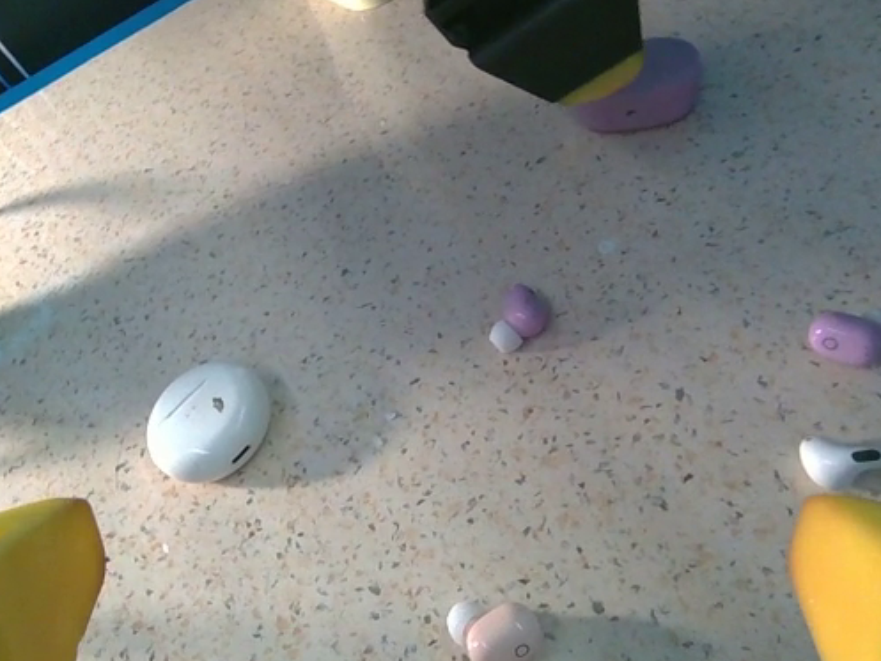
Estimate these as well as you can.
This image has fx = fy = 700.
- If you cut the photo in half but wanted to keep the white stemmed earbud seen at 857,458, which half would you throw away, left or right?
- Left
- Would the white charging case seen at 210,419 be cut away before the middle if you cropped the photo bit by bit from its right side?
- No
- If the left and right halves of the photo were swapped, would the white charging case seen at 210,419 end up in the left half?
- No
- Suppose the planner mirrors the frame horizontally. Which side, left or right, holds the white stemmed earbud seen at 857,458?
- Left
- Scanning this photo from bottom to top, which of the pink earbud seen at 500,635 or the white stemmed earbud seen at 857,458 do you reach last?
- The white stemmed earbud
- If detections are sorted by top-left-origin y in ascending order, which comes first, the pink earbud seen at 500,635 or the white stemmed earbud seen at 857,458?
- The white stemmed earbud
